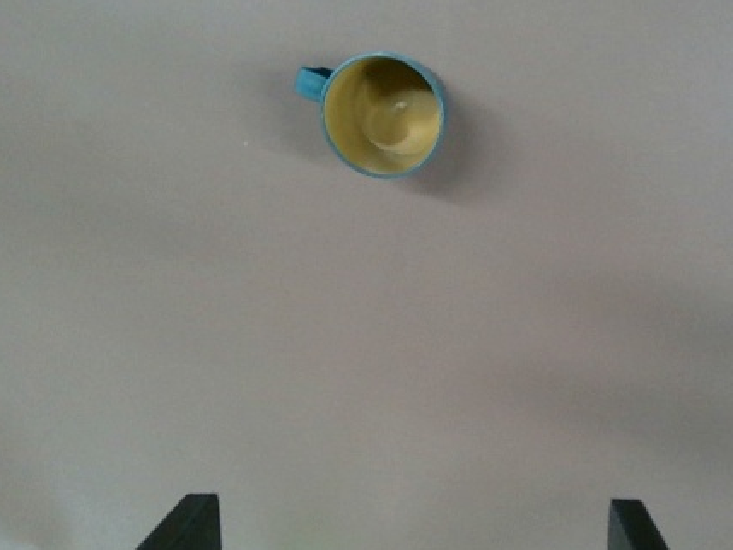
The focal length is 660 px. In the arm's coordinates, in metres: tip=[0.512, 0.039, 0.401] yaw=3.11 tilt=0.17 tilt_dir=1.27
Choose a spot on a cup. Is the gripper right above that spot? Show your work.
Cup: at (381, 99)
Where the gripper would land: (466, 211)
Offset right in the picture ≈ -0.066 m
Offset up in the picture ≈ 0.091 m
Picture right, in the arm's axes = (cos(yaw), sin(yaw)) = (cos(3.11), sin(3.11)) = (-1.000, 0.032)
Picture up, in the arm's axes = (-sin(yaw), cos(yaw)) = (-0.032, -1.000)
Move = offset right * picture right + offset up * picture up = -0.066 * (-1.000, 0.032) + 0.091 * (-0.032, -1.000) = (0.063, -0.093) m
Target = tip + move = (0.512, 0.039) + (0.063, -0.093) = (0.575, -0.054) m
Length of the move = sqrt(0.063^2 + (-0.093)^2) = 0.112 m
Lined up (within 0.02 m)? 0.112 >= 0.02, so no
